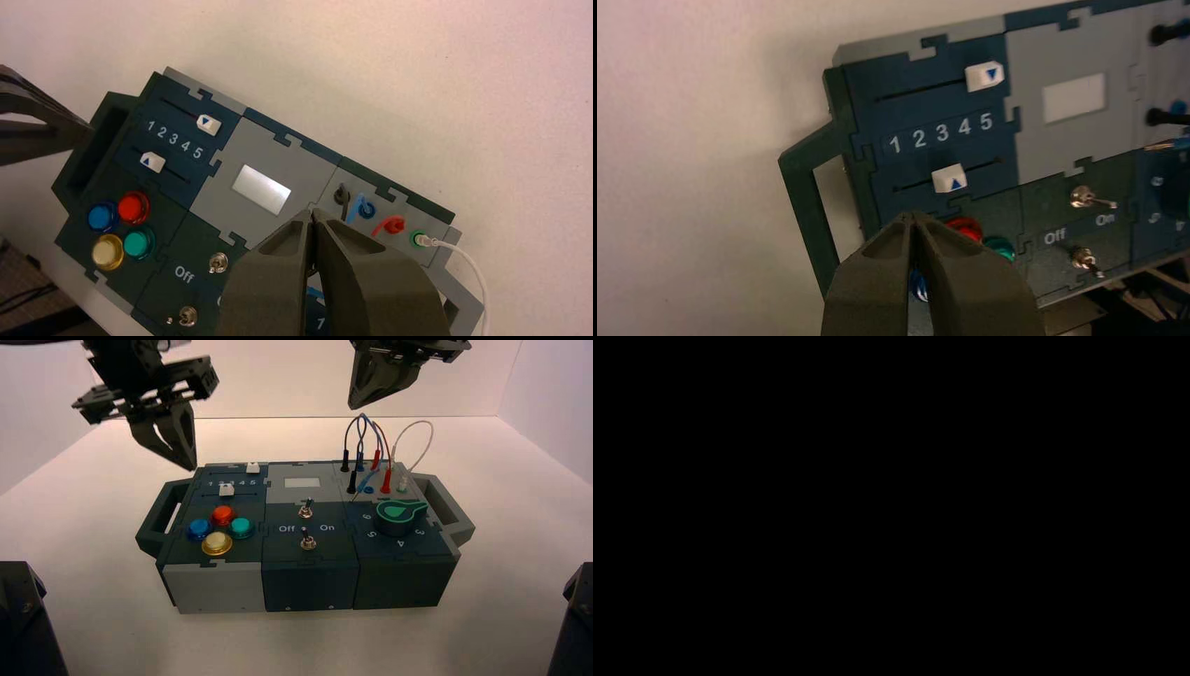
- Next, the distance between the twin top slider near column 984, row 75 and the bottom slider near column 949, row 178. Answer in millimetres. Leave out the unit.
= 60
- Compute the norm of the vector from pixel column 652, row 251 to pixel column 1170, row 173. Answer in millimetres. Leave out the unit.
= 420
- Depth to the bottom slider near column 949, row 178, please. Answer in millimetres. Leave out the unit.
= 176
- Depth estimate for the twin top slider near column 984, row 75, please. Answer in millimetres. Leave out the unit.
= 165
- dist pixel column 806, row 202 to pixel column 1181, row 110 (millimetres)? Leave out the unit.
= 278
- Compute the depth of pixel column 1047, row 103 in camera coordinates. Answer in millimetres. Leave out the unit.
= 197
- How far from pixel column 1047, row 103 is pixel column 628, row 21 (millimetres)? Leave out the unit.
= 287
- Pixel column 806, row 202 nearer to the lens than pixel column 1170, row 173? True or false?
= true
